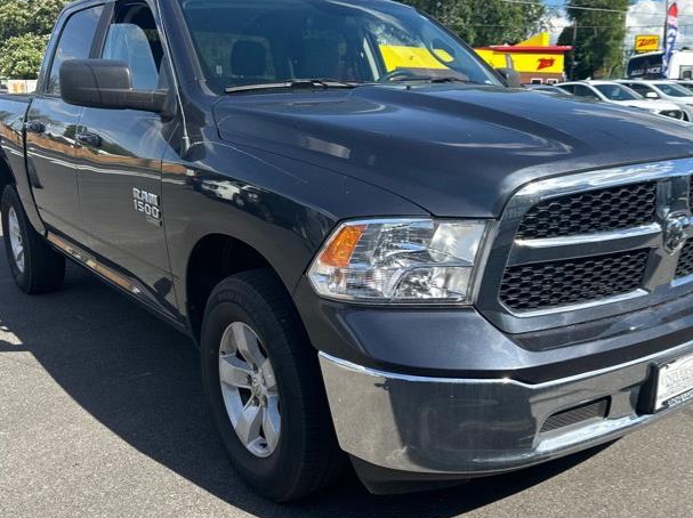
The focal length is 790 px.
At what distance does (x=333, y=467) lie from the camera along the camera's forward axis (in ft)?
8.90

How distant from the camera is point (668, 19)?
30163 mm

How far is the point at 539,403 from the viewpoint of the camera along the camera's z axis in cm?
225

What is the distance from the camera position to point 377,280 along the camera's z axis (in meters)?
2.29

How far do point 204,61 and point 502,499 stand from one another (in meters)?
2.15

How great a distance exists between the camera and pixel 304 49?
369 centimetres

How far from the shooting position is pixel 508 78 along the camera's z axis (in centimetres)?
436

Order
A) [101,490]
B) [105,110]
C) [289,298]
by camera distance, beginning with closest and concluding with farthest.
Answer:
[289,298], [101,490], [105,110]

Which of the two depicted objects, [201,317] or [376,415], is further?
[201,317]

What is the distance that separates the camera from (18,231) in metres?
6.05

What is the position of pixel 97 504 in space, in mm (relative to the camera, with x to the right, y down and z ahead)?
(-930, 924, 3036)

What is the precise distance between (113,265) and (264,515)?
1.77 m

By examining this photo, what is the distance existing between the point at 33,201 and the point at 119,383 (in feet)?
5.63

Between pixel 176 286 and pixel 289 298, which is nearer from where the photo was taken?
pixel 289 298

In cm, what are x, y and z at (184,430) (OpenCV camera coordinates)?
(-73, 78, 366)

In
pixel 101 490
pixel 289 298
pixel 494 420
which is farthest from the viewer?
pixel 101 490

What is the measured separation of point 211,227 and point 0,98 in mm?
3966

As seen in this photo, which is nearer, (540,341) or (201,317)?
(540,341)

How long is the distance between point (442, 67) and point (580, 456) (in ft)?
6.57

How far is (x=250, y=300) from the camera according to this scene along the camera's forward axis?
2.71 metres

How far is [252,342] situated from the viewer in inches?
113

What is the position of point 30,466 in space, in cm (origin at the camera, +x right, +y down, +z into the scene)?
(-131, 86, 338)

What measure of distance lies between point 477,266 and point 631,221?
23.6 inches
